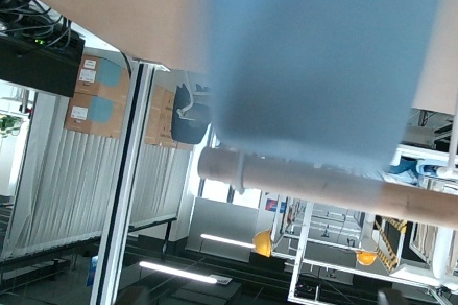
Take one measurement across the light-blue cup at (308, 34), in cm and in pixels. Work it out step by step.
Real span ≈ 7.3 cm
Opposite edges: (206, 27), (429, 43)
Span in pixels = √((429 − 206)² + (43 − 27)²) = 224 px
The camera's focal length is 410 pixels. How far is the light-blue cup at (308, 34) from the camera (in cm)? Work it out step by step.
Depth = focal length × real span / span in pixels = 410 × 7.3 / 224 = 13.4 cm
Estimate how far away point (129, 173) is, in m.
0.850
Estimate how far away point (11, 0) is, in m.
0.545
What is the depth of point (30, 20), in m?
0.662
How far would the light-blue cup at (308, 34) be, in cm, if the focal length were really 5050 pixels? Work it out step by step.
Depth = focal length × real span / span in pixels = 5050 × 7.3 / 224 = 164.6 cm
